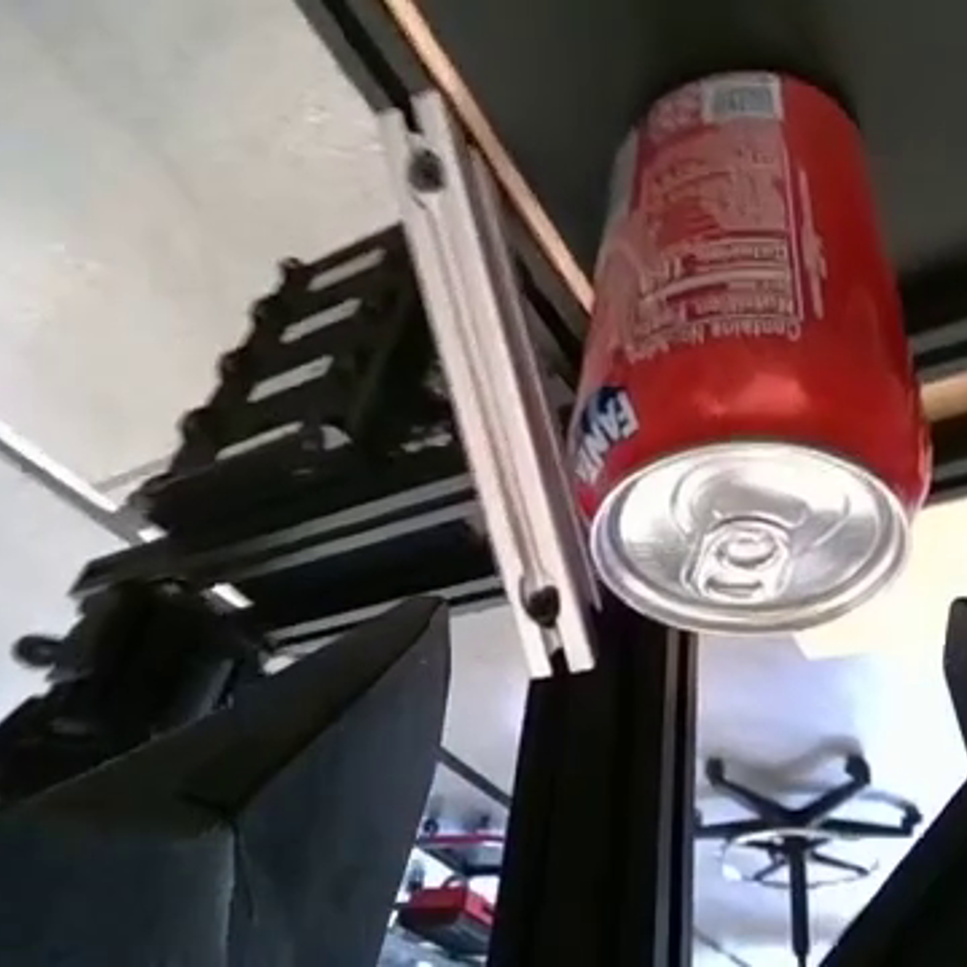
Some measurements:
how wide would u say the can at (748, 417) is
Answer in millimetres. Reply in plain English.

The width of the can at (748, 417) is 60 millimeters.

